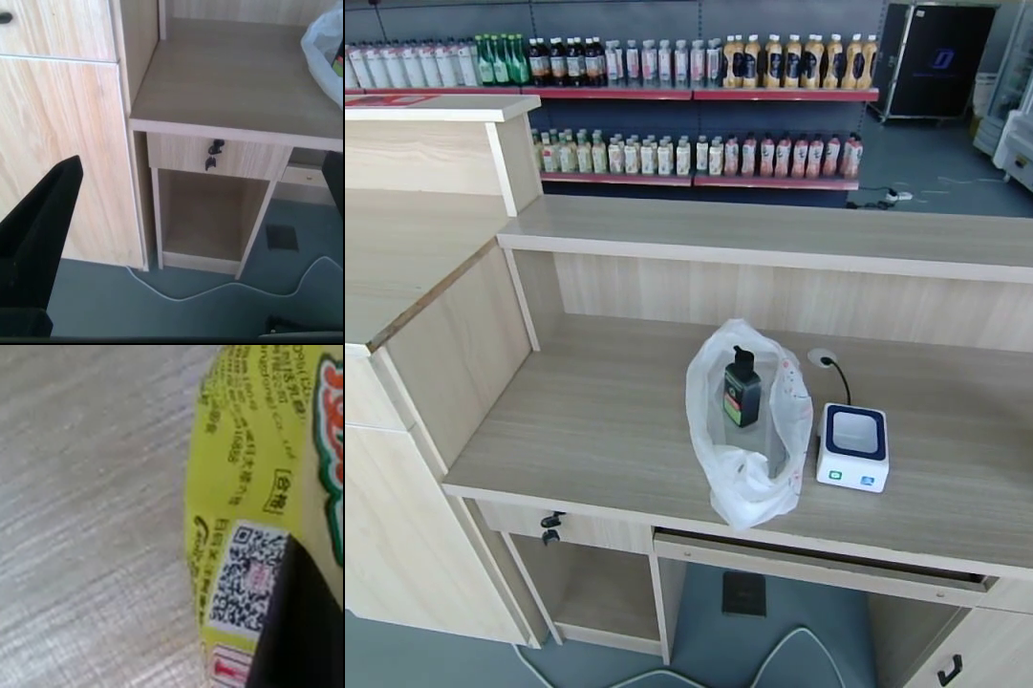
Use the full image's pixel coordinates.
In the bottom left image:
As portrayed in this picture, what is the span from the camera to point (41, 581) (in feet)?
0.679

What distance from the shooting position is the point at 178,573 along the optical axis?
198 millimetres

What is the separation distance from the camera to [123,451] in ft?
0.662

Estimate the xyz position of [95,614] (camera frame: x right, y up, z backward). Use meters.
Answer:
(-0.023, -0.032, -0.204)

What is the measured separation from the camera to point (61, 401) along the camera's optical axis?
206 mm

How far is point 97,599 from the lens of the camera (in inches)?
8.02

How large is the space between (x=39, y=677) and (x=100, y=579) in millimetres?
38

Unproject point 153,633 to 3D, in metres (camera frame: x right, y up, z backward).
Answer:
(-0.005, -0.038, -0.200)

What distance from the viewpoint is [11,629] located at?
8.23 inches

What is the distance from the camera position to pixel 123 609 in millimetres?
202

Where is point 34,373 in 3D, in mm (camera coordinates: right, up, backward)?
(-42, 45, -207)

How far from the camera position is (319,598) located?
0.085 metres

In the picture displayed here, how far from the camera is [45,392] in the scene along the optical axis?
207mm
